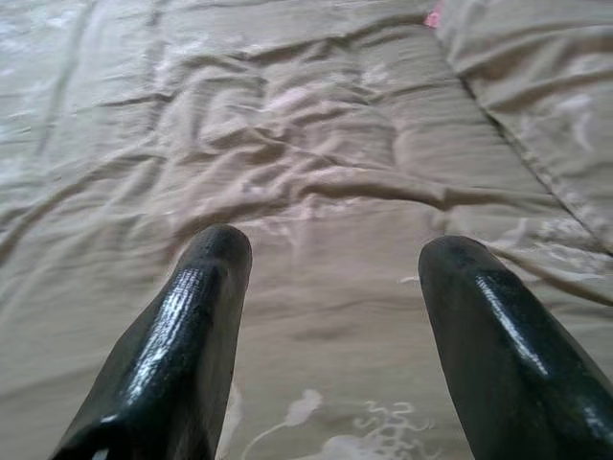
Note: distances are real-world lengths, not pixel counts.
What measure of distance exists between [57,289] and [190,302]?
1.188 feet

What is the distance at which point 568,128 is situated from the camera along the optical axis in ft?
1.17

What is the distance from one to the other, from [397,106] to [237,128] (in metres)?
0.21

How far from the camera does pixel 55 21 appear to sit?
0.72 m

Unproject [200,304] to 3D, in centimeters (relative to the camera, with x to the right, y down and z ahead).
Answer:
(-1.9, 1.2, 6.6)

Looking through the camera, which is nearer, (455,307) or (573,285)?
(455,307)

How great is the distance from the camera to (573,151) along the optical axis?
13.90 inches

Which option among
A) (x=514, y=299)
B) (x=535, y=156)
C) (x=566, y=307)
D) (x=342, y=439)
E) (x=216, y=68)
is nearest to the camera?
(x=514, y=299)

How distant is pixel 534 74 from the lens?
392mm

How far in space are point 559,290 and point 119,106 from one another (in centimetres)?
56.9

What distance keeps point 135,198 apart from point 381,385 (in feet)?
1.04

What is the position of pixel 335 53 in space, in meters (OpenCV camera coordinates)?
(0.039, -0.274, 0.594)

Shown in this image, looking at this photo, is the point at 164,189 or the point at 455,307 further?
the point at 164,189

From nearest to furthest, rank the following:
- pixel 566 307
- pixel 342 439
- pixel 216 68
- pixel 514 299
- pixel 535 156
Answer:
pixel 514 299 → pixel 342 439 → pixel 566 307 → pixel 535 156 → pixel 216 68

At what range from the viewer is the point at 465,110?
1.591 ft

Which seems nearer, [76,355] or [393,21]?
[76,355]

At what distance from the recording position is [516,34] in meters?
0.41

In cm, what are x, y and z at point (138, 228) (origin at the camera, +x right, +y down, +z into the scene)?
(-17.6, -0.3, 39.5)

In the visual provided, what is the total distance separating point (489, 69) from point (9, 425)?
57.2 cm

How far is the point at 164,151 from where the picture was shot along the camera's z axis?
1.546 ft

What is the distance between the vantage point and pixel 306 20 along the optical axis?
25.94 inches

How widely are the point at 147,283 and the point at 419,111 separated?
1.241ft

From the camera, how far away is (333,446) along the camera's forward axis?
0.26 m
